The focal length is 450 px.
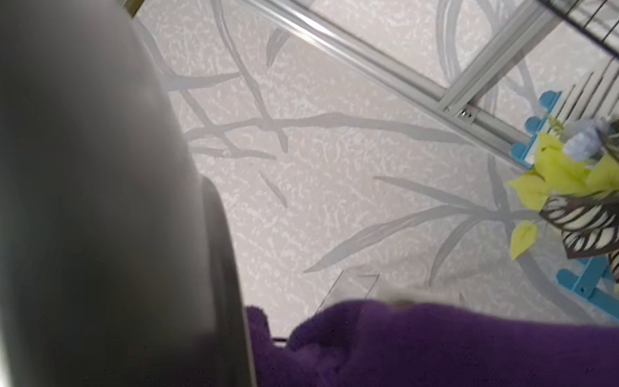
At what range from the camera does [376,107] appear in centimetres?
82.4

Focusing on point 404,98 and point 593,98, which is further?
point 404,98

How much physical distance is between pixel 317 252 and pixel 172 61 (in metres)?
0.40

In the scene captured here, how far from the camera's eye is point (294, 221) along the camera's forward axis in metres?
0.77

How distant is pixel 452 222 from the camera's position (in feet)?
2.60

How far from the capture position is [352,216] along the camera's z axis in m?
0.78

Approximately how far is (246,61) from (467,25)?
1.129 ft

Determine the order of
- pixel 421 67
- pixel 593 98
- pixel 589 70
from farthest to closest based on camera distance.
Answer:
pixel 421 67 → pixel 589 70 → pixel 593 98

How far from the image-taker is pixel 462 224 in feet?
2.60

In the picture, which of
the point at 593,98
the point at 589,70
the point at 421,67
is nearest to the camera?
the point at 593,98

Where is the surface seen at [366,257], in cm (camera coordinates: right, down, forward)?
(8.5, 10.2, 76.7)

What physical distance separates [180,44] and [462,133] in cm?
49.9

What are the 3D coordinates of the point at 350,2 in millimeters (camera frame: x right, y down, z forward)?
(51, -262, 751)

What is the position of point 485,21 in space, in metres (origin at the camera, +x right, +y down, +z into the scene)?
(0.212, -0.197, 0.667)

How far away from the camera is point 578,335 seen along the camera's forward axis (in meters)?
0.11

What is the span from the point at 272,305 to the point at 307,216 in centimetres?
15.0

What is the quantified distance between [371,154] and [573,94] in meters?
0.27

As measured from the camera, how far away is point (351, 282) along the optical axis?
755mm

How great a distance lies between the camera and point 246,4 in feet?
2.76

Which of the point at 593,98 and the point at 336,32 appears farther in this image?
the point at 336,32

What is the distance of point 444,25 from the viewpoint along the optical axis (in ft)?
2.31

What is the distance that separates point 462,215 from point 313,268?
0.824 feet
